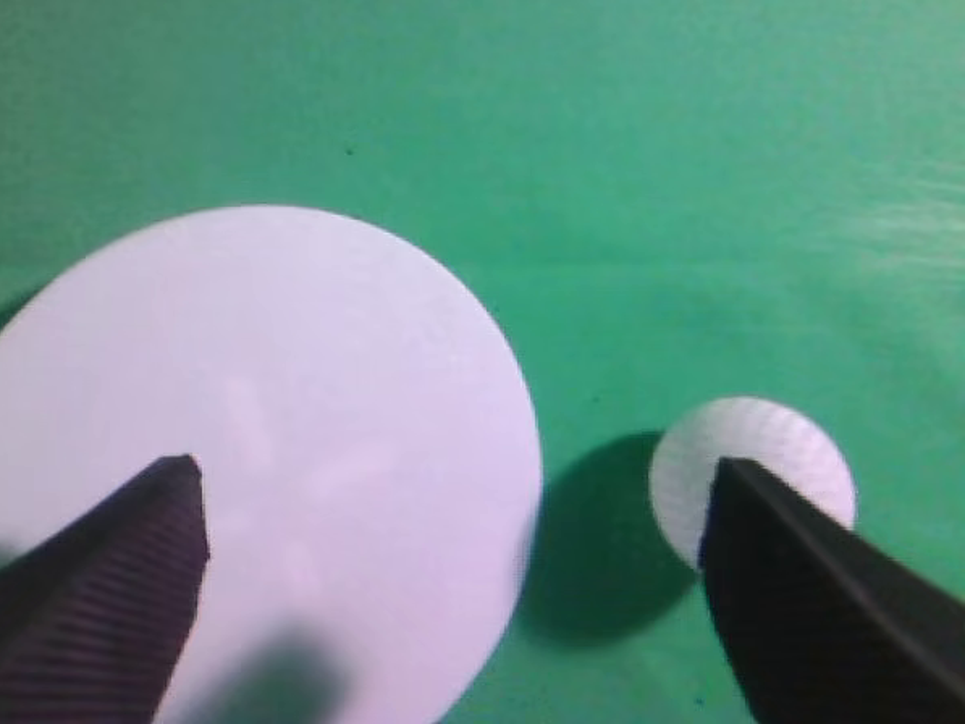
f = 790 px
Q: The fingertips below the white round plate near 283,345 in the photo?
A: Yes
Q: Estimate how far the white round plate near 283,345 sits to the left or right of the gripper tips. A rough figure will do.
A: Left: 4 centimeters
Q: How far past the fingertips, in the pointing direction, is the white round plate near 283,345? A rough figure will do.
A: 5 centimeters
